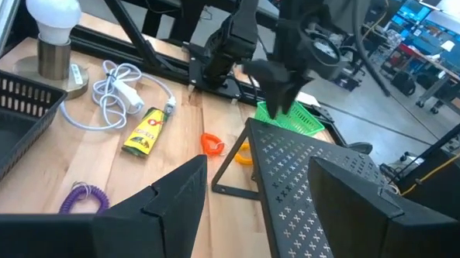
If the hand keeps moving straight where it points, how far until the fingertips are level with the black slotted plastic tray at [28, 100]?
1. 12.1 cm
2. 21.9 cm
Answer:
2.
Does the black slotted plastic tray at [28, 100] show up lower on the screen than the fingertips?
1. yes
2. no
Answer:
2.
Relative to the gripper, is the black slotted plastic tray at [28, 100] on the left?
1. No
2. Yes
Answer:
2.
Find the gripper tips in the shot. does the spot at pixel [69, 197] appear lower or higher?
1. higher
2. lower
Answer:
2.
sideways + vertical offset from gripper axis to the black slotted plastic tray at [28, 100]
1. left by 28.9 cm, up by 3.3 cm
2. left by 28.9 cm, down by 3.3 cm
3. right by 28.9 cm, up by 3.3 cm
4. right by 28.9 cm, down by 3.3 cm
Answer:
2.
